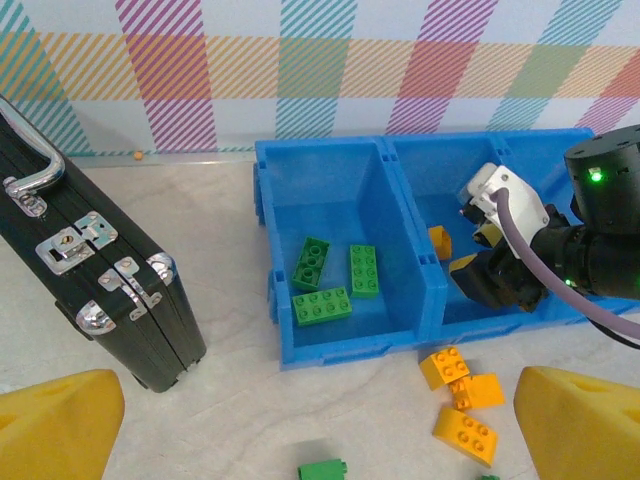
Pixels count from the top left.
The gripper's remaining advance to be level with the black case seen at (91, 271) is 132 mm.
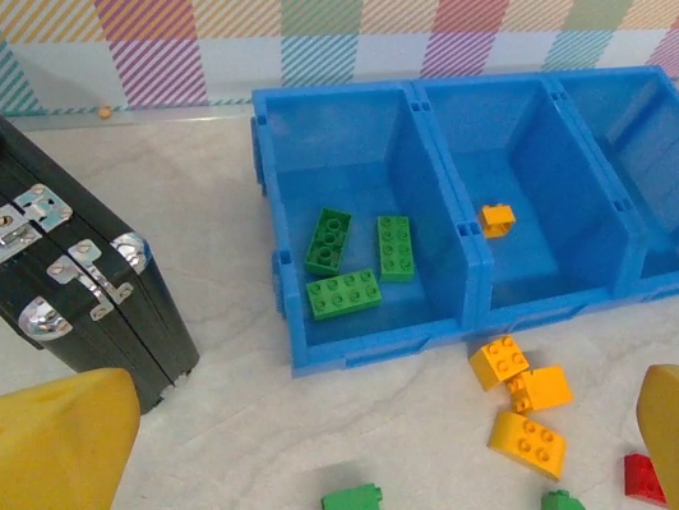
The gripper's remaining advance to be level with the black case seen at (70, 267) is 128 mm.
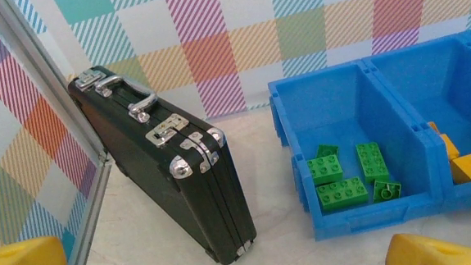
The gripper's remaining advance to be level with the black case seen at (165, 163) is 190 mm.
